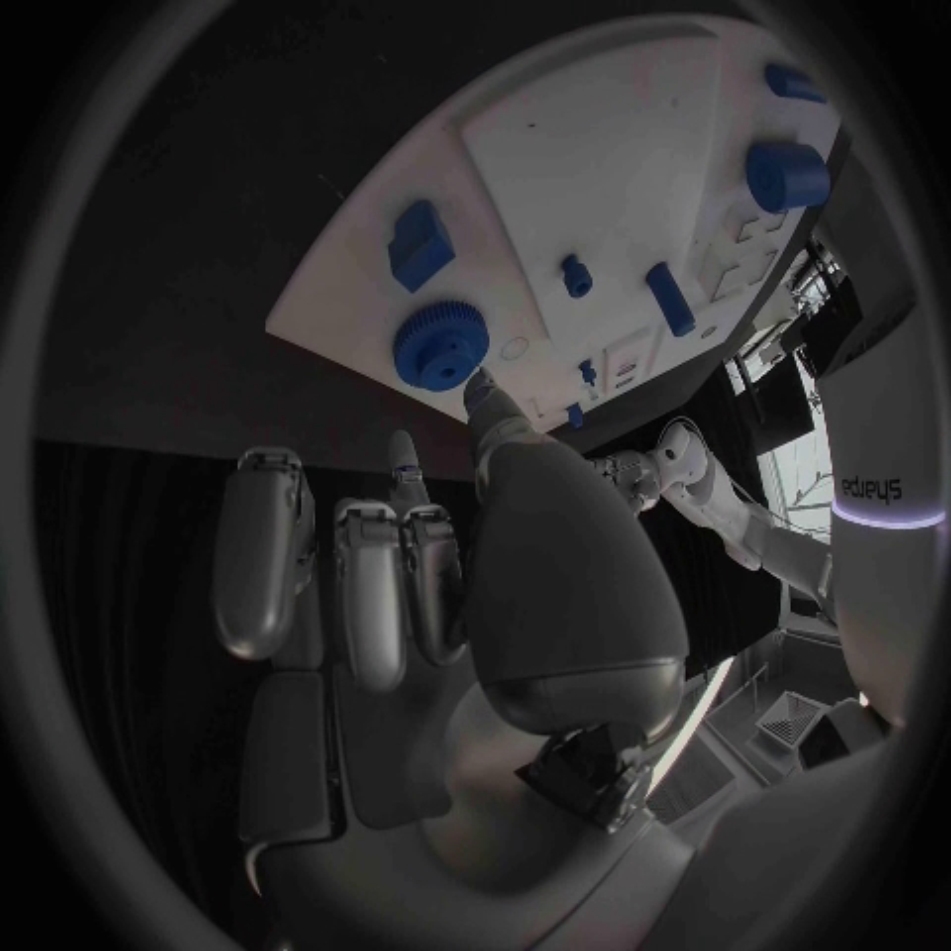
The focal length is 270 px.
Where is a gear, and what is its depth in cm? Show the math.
Position in the image: (442, 347)
Endpoints: (404, 382), (477, 309)
Apparent span = √((477 - 404)² + (382 - 309)²) = 103 px
Real span ≈ 5.8 cm
Depth = focal length × real span / apparent span = 270 × 5.8 / 103 = 15.2 cm
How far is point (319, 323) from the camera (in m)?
0.119
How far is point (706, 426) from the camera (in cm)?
107.0
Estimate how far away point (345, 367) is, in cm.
16.3
